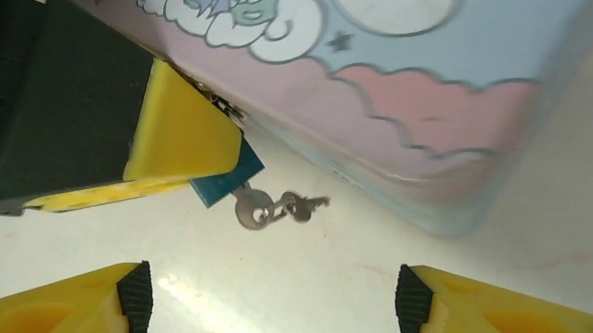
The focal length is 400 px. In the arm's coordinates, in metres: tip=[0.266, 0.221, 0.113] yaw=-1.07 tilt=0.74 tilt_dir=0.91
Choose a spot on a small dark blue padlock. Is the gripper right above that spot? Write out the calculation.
Small dark blue padlock: pixel (213, 187)
Going straight down, the gripper lands at: (346, 254)
Error right in the image ≈ -0.029 m
Error up in the image ≈ 0.025 m
Image right, in the arm's axes = (cos(yaw), sin(yaw)) = (cos(-1.07), sin(-1.07)) = (0.480, -0.877)
Image up, in the arm's axes = (-sin(yaw), cos(yaw)) = (0.877, 0.480)
Move = error right × image right + error up × image up = -0.029 × (0.480, -0.877) + 0.025 × (0.877, 0.480) = (0.008, 0.037) m
Target = tip + move = (0.266, 0.221) + (0.008, 0.037) = (0.274, 0.258) m
Distance to move = √(0.008² + 0.037²) = 0.038 m
Lined up (within 0.02 m)? 0.038 ≥ 0.02, so no
